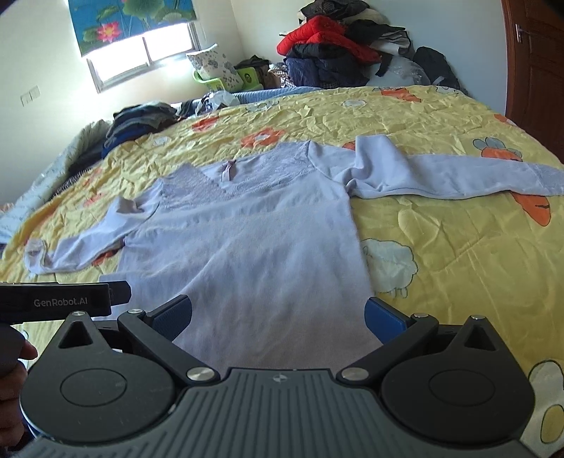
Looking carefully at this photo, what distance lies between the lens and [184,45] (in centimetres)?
198.4

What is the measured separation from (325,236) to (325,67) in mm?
1511

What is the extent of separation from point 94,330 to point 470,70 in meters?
2.27

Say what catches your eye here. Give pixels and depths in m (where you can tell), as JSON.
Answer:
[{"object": "yellow flowered quilt", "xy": [458, 246], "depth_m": 0.200}, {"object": "wooden door", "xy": [535, 53]}]

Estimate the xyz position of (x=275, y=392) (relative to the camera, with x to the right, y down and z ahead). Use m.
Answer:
(-0.001, 0.034, 0.050)

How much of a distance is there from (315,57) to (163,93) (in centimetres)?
148.7

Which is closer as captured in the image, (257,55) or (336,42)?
(336,42)

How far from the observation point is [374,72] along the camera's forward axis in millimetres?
1407

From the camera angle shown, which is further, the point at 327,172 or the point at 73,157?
the point at 73,157

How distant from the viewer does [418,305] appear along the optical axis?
0.562 feet

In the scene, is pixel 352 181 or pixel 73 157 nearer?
pixel 352 181

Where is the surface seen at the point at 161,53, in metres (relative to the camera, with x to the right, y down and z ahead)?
(-1.108, -1.728, 1.862)

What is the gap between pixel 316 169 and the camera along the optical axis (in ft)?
1.12

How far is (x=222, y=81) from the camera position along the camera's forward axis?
6.311 ft

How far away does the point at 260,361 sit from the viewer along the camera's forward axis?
168 mm

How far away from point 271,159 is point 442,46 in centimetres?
198.2

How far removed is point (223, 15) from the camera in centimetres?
209.1

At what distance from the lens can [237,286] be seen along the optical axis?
0.721 ft
